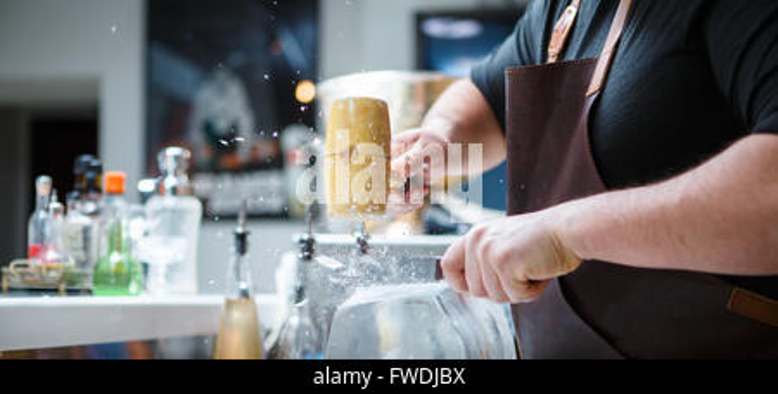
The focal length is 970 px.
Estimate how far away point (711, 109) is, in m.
1.110
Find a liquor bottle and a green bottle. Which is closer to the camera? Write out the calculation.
Liquor bottle: at (239, 305), depth ≈ 135.2 cm
Green bottle: at (116, 246), depth ≈ 168.6 cm
Depths: 135.2 < 168.6
Closer to the camera: liquor bottle
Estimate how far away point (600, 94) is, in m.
1.167
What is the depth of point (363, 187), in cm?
114.6
